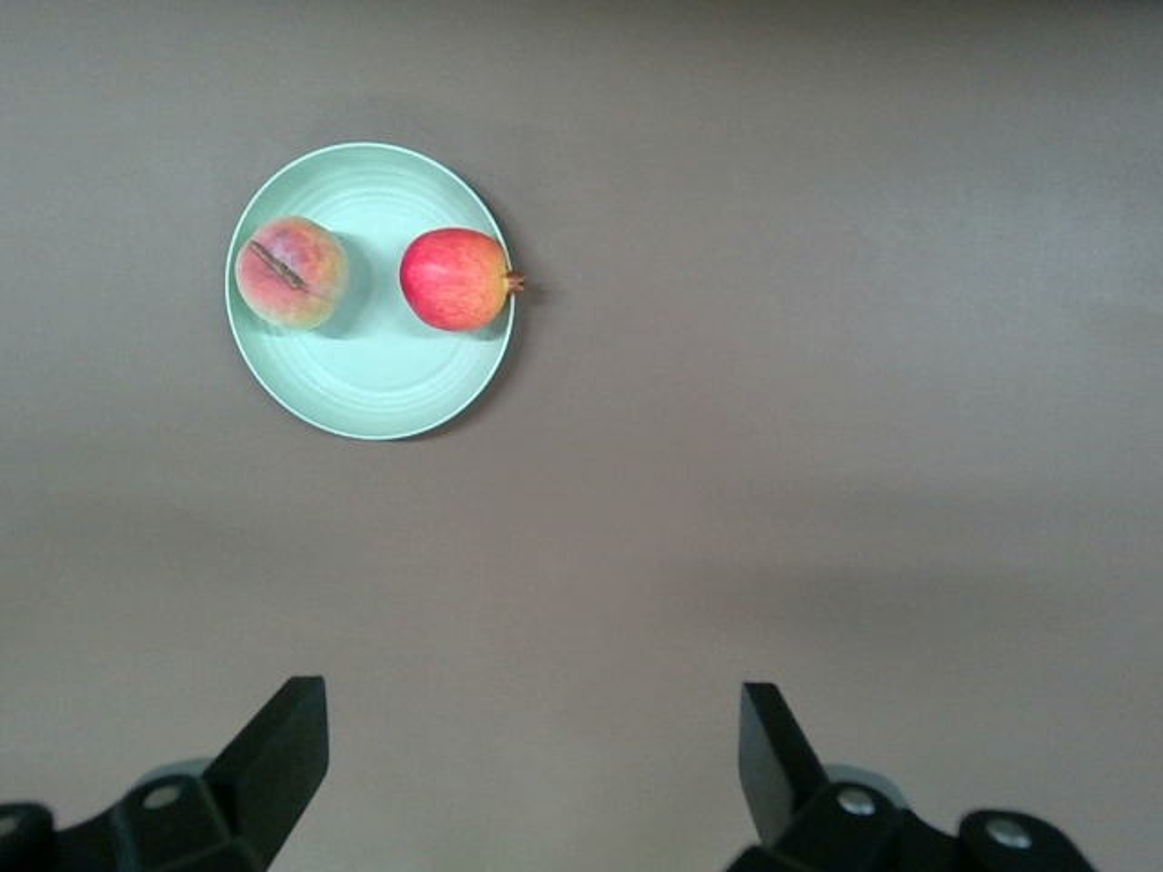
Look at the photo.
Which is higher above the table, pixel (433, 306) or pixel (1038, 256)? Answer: Pixel (433, 306).
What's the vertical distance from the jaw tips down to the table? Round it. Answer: 42 centimetres.
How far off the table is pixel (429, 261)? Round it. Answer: 8 centimetres.
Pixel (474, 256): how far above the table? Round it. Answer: 7 centimetres.
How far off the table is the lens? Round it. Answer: 58 centimetres.
